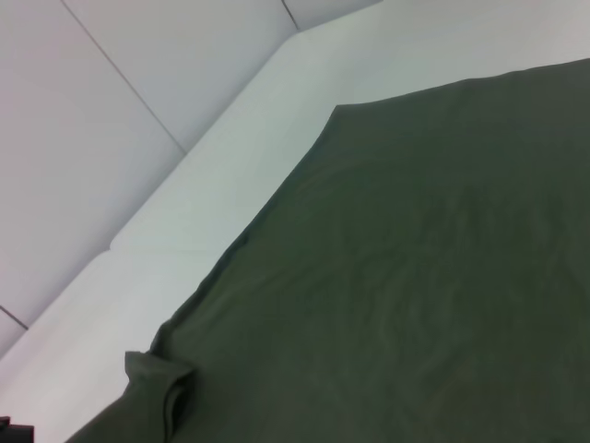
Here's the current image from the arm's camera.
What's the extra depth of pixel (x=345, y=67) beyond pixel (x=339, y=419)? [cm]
47.4

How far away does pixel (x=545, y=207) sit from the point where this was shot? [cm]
42.4

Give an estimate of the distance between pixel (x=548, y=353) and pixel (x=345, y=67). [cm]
61.5

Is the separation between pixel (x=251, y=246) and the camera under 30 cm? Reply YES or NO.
NO.

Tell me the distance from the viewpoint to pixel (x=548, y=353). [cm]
33.6

